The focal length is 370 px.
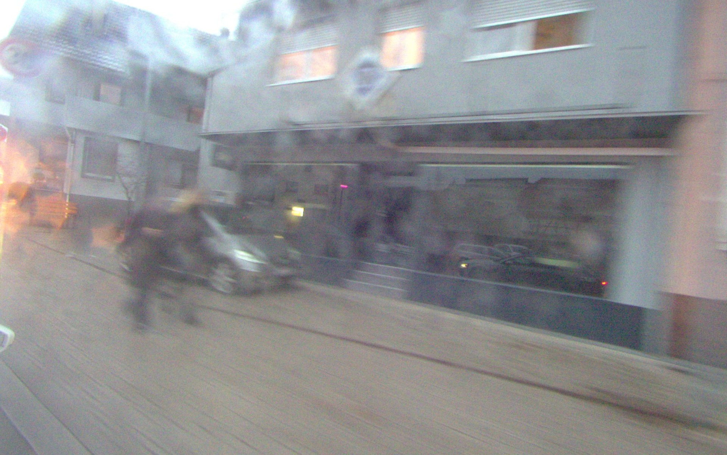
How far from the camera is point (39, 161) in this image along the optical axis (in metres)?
15.6

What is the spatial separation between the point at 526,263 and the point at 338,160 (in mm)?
4475

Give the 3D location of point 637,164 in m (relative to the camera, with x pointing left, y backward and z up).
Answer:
(-4.26, -5.84, 1.09)

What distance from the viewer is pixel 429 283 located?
7.36m

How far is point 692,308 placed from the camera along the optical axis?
5463mm

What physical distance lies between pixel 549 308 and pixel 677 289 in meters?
1.77

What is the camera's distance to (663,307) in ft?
18.1

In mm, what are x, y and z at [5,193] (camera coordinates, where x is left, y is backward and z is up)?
(14519, -15101, 1700)

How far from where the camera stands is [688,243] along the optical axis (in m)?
5.53

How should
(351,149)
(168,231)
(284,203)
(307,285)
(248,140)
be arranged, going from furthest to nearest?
(284,203) > (248,140) > (351,149) > (307,285) > (168,231)

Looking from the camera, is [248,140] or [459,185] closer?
[248,140]

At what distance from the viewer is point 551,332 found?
6.22m

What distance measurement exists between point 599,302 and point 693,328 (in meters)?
1.19

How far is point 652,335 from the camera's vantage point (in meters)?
5.61

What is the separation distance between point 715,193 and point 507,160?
295 cm

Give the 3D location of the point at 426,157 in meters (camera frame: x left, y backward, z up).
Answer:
(-1.23, -7.48, 1.55)

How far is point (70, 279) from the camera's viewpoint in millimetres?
6549

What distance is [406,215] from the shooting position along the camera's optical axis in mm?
17934

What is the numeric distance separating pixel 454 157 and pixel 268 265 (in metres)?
4.01

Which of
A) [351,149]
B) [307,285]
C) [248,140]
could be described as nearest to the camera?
[307,285]

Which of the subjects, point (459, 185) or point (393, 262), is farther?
point (459, 185)

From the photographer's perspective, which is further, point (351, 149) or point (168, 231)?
point (351, 149)

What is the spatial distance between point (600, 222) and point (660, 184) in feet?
16.2
